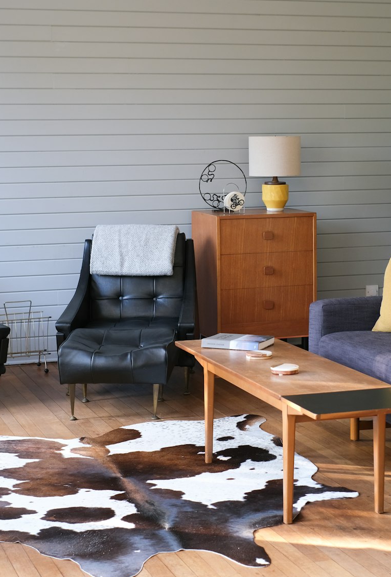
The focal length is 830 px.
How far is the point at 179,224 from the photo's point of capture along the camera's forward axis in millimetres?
6051

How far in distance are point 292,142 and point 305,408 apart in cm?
310

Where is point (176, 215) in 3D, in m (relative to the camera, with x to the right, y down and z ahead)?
(-0.14, -0.53, 6.03)

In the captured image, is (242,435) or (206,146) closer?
(242,435)

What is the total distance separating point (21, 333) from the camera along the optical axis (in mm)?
5807

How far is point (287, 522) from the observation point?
310 centimetres

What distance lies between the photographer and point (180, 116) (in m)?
5.94

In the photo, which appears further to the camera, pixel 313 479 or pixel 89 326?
pixel 89 326

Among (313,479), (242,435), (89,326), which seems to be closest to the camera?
(313,479)

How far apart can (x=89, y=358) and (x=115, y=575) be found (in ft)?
6.03

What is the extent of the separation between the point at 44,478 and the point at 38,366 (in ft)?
7.46

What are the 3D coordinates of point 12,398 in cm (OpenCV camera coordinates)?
(-110, 66, 500)

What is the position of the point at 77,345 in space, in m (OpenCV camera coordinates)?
(-0.65, 0.31, 4.56)

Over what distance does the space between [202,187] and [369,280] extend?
157 centimetres

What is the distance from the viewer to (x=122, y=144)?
584 centimetres

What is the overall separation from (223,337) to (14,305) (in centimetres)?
229

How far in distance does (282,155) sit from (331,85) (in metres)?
1.00

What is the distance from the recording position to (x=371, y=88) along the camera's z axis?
6331mm

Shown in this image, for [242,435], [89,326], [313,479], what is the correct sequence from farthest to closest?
[89,326] → [242,435] → [313,479]

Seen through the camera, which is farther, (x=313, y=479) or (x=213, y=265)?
(x=213, y=265)

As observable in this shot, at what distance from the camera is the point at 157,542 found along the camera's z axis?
2.98 m

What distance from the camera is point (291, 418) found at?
302cm

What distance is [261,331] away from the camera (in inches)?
221
